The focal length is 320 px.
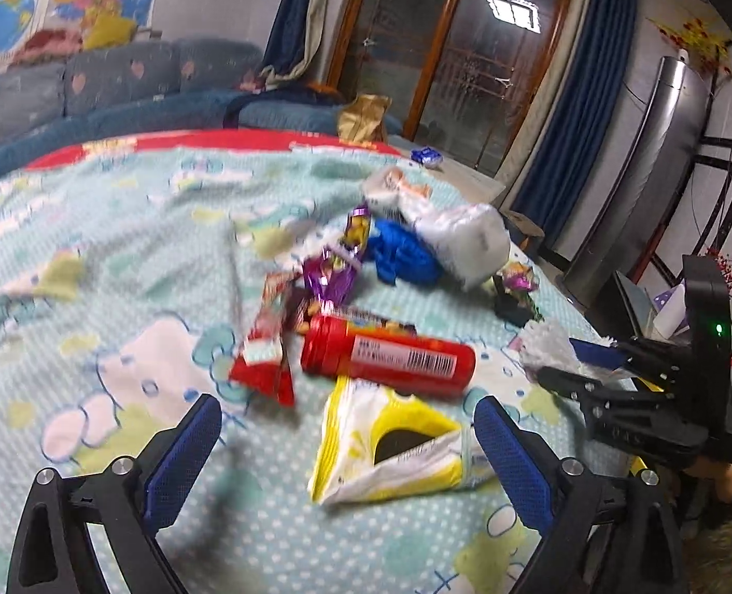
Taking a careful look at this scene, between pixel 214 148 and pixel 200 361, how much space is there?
409 mm

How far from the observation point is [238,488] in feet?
0.353

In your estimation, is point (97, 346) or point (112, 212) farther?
point (112, 212)

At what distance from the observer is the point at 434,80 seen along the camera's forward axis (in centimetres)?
203.8

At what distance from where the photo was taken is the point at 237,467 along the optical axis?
0.376ft

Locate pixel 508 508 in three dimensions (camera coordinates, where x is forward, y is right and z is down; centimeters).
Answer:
(12.7, 7.6, 10.9)

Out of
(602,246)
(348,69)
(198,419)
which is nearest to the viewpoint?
(198,419)

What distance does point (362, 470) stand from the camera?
0.111 meters

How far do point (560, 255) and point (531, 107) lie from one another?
1042mm

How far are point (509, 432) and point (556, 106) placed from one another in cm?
217.2

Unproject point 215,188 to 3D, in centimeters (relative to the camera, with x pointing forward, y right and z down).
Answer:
(27.3, -14.4, -10.8)

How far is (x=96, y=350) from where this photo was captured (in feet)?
0.427

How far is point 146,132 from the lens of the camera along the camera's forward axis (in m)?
1.265

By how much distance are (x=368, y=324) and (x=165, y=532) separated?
142 mm

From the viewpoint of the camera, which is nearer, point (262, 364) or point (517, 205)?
point (262, 364)

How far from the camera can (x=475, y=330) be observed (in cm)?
23.4

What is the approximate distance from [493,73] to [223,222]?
251.0 cm

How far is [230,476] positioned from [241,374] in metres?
0.047

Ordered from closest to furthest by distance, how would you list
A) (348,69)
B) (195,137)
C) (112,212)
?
(112,212), (195,137), (348,69)

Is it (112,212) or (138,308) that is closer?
(138,308)

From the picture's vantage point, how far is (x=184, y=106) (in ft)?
4.785

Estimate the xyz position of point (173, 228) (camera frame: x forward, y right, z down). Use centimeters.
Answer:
(21.7, -15.2, -5.7)

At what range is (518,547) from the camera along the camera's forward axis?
4.29 inches
